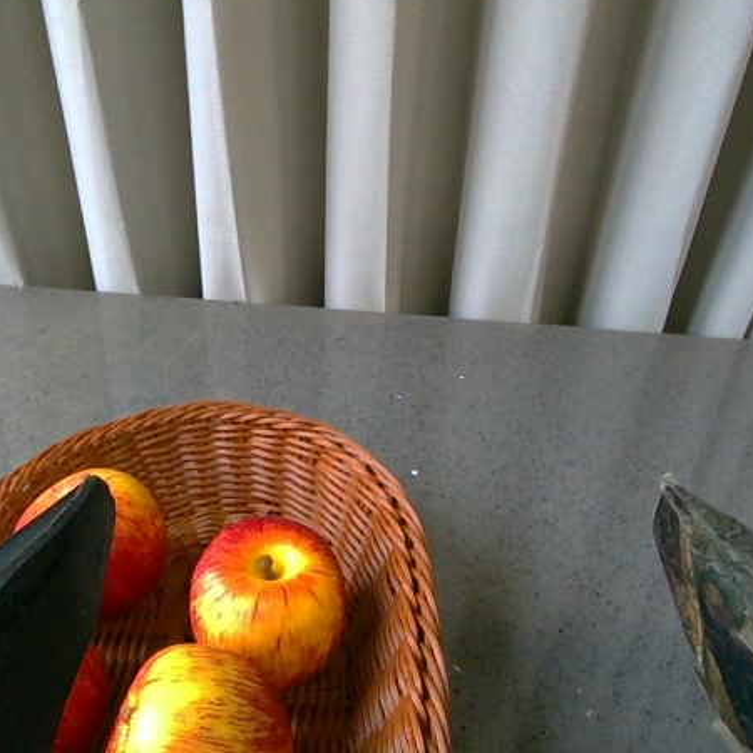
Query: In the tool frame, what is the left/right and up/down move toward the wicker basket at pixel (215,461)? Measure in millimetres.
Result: Left 72 millimetres and down 194 millimetres
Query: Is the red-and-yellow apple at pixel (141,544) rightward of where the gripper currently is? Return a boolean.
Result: False
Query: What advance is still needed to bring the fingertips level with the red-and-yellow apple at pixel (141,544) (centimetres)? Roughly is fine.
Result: Around 16 centimetres
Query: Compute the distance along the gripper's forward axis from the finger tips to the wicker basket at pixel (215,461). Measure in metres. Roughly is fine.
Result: Around 0.25 metres
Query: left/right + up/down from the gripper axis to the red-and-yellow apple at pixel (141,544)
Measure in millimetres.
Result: Left 94 millimetres and down 170 millimetres
